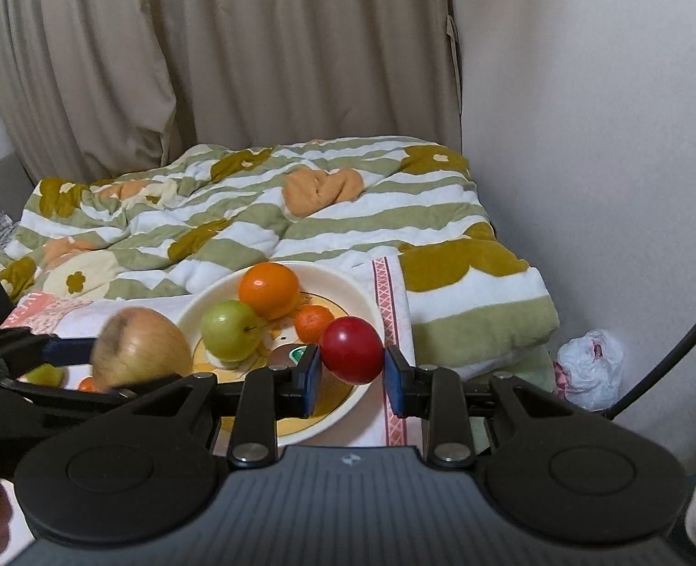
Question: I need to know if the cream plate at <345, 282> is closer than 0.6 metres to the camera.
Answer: yes

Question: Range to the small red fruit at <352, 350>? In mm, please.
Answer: Approximately 133 millimetres.

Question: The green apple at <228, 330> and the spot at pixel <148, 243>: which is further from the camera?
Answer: The spot at pixel <148, 243>, by depth.

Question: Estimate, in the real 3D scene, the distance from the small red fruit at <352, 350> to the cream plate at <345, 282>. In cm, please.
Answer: Approximately 19.3 centimetres.

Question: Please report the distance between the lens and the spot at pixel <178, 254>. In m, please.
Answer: Somewhere near 0.755 metres.

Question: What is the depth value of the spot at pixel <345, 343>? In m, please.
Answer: Approximately 0.134 metres.

